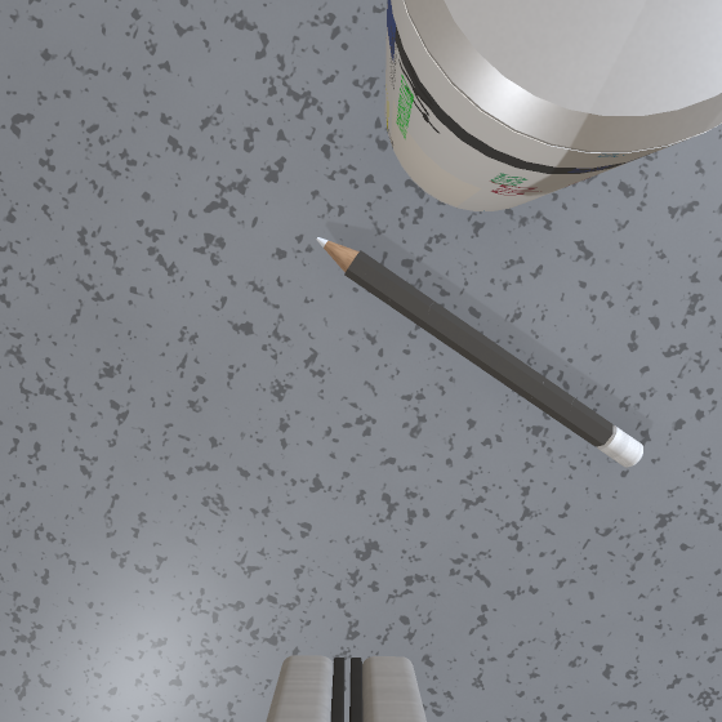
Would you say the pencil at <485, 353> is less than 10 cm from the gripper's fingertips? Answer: no
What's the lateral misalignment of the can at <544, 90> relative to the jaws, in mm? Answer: right by 28 mm
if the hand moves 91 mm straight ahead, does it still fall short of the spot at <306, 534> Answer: yes
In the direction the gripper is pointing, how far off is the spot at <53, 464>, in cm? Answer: about 13.2 cm
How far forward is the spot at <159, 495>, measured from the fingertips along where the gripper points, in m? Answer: about 0.130 m
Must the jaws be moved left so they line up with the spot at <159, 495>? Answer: yes
